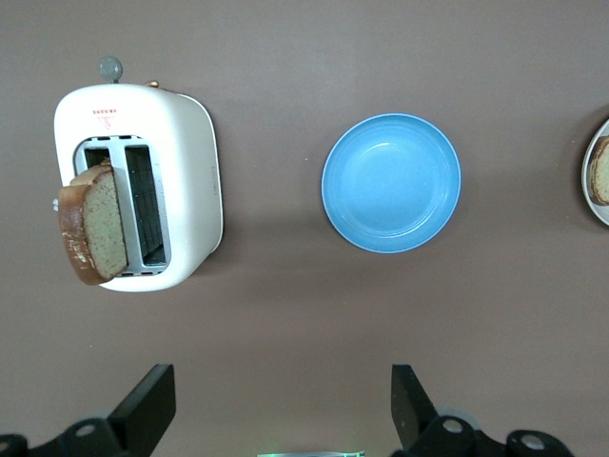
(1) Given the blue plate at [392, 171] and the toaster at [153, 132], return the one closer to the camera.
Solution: the toaster
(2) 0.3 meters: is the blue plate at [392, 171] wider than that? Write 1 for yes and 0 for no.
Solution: 0
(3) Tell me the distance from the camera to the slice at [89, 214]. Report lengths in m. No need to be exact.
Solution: 0.33 meters
